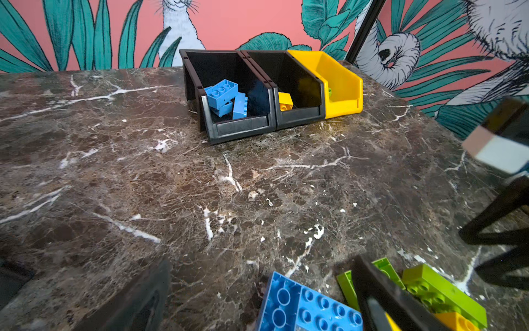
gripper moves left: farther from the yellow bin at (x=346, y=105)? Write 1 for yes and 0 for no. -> 1
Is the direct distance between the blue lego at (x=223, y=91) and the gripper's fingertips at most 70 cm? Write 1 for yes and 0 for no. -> 1
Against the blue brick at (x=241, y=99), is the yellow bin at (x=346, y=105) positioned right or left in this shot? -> Right.
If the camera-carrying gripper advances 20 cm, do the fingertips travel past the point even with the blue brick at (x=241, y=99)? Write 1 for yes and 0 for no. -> 0
